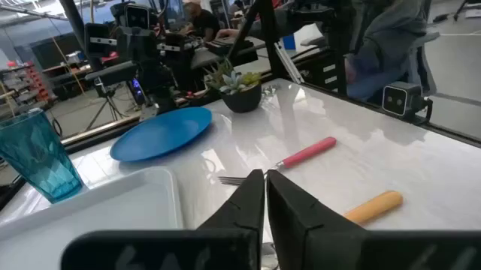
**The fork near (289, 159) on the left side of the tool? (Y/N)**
N

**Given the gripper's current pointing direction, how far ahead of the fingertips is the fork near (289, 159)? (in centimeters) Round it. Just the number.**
20

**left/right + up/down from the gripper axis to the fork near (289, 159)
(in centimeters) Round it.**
right 5; down 8

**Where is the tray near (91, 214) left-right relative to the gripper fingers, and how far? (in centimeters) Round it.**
left 22

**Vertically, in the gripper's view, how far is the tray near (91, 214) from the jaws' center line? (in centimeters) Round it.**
down 16

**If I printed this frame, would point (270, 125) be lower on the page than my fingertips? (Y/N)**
N

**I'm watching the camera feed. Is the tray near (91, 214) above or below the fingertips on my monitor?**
below

